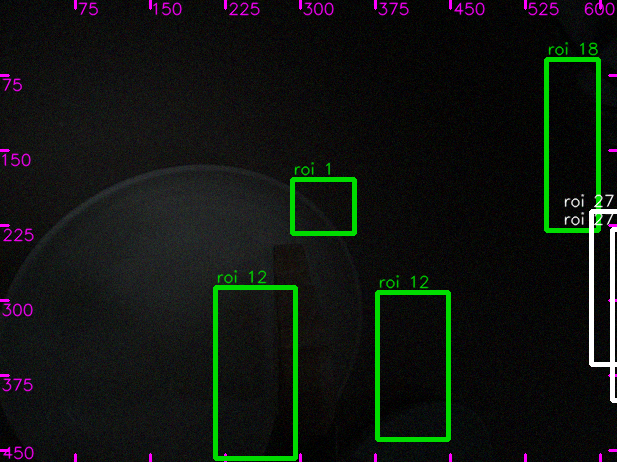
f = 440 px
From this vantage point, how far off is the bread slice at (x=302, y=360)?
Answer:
13cm
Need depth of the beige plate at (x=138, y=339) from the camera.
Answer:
25cm
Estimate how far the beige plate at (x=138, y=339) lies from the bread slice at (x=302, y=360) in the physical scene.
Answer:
15cm
